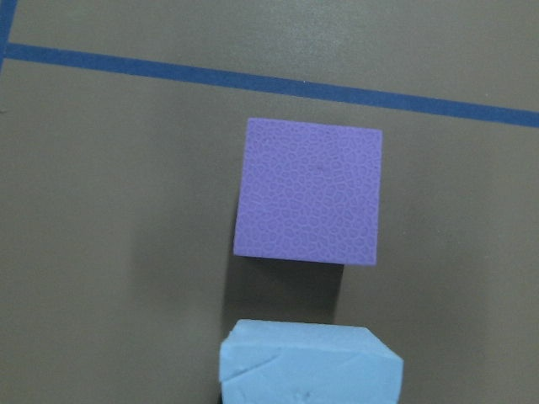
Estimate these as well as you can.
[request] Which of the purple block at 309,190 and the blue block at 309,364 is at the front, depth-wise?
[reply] the blue block
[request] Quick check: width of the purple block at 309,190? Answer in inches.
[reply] 2.4 in
